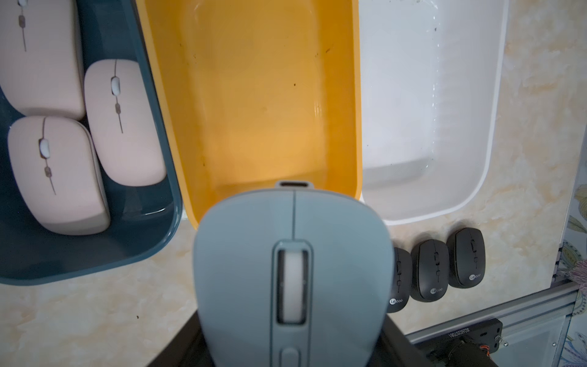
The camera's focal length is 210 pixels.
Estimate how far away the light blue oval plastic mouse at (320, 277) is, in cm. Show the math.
True size ≈ 5.3 cm
Endpoints: (194, 277), (392, 277)
Size in the image = 392 - 194 = 198 px
Distance = focal length * true size / size in the image = 210 * 5.3 / 198 = 5.6 cm
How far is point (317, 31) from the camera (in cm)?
21.7
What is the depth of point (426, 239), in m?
0.325
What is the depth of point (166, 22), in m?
0.170
